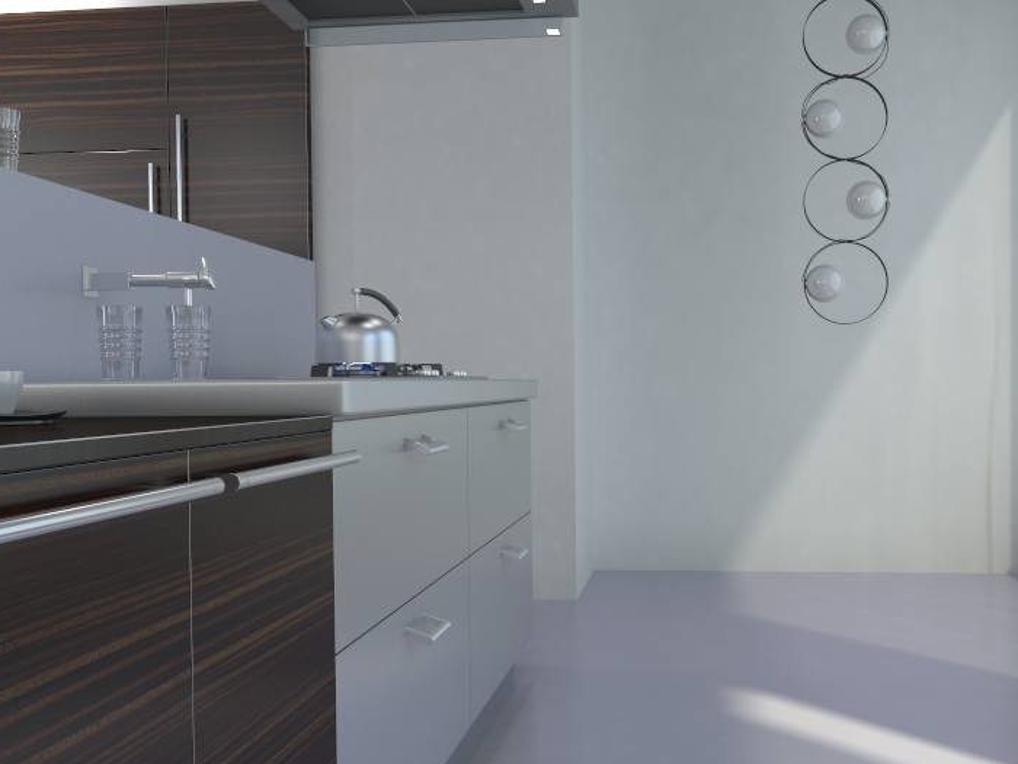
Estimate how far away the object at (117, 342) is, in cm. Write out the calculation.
Endpoints: (119, 305), (119, 379)
Physical size ≈ 12.1 cm
Apparent size = 379 - 305 = 74 px
Focal length ≈ 1290 px
Depth = focal length * physical size / apparent size = 1290 * 12.1 / 74 = 210.9 cm
